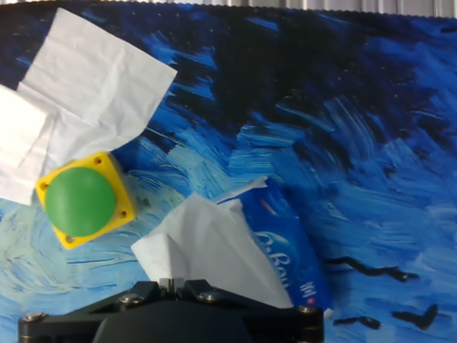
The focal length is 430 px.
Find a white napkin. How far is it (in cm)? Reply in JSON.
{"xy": [94, 76], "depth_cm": 45.5}
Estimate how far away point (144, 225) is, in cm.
44.8
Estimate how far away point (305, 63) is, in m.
0.453
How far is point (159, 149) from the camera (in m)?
0.452
